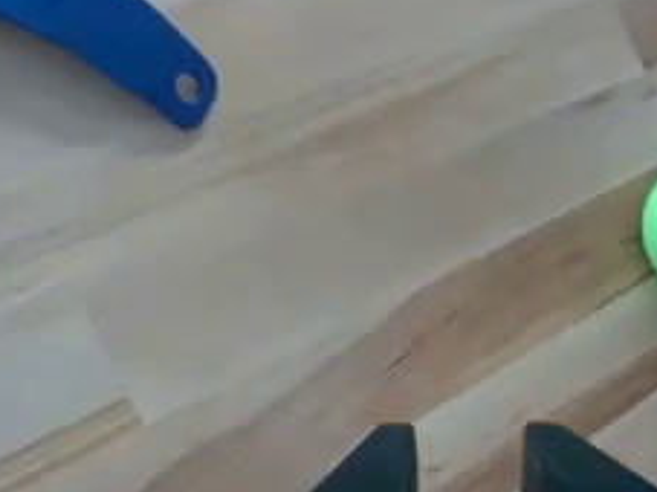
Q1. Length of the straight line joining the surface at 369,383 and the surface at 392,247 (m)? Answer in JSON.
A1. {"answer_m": 0.056}

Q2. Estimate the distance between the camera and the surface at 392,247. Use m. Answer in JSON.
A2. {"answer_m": 0.369}

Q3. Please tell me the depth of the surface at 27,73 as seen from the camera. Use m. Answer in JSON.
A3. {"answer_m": 0.328}

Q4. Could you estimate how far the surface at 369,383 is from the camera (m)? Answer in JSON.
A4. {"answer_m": 0.347}

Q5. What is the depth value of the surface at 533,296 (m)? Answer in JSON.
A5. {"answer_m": 0.391}

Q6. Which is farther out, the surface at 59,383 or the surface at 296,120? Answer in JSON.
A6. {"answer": "surface at 296,120"}

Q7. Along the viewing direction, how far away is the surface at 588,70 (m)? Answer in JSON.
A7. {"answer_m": 0.441}

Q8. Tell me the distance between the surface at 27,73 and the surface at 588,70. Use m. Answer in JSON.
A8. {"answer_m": 0.252}

